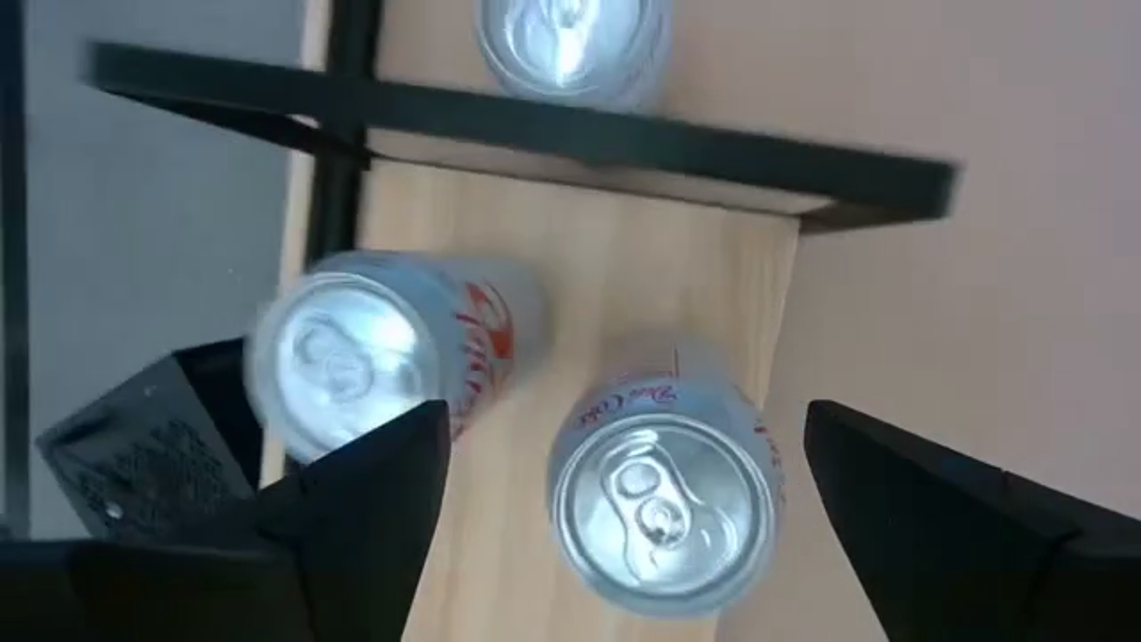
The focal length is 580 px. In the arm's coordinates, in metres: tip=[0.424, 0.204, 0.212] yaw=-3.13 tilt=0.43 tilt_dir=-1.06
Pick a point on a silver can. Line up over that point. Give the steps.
Silver can: at (664, 491)
Going straight down, the gripper lands at: (645, 411)
Error right in the picture ≈ 0.005 m
Error up in the picture ≈ -0.019 m
Picture right, in the arm's axes = (cos(yaw), sin(yaw)) = (cos(-3.13), sin(-3.13)) = (-1.000, -0.012)
Picture up, in the arm's axes = (-sin(yaw), cos(yaw)) = (0.012, -1.000)
Move = error right × picture right + error up × picture up = 0.005 × (-1.000, -0.012) + (-0.019) × (0.012, -1.000) = (-0.005, 0.019) m
Goal = tip + move = (0.424, 0.204) + (-0.005, 0.019) = (0.419, 0.223) m
Distance to move = √((-0.005)² + 0.019²) = 0.01965 m
Lined up before the move (within 0.02 m)? 0.01965 < 0.02, so yes
